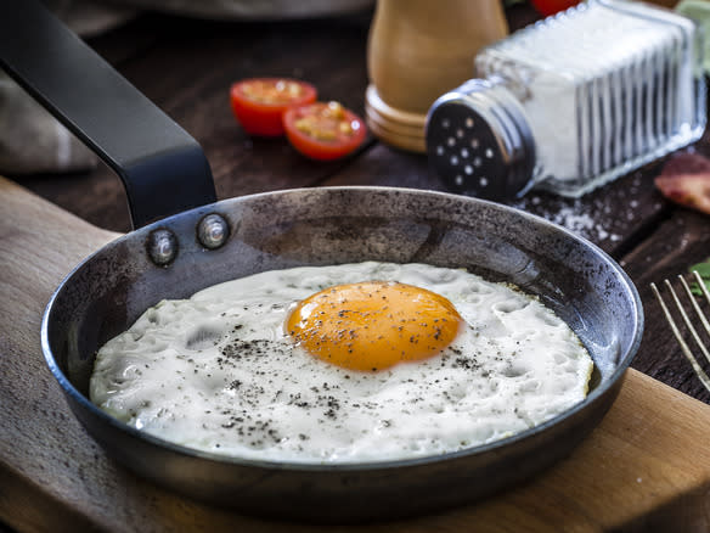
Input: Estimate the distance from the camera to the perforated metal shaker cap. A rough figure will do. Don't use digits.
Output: Forty-five centimetres.
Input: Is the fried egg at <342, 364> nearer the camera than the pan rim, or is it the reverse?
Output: The pan rim.
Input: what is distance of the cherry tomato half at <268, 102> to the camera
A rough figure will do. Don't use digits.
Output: Fifty-one centimetres.
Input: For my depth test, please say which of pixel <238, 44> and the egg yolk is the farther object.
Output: Pixel <238, 44>.
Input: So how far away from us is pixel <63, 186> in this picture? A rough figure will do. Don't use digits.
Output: Forty-eight centimetres.
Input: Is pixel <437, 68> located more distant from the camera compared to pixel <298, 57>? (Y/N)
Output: N.
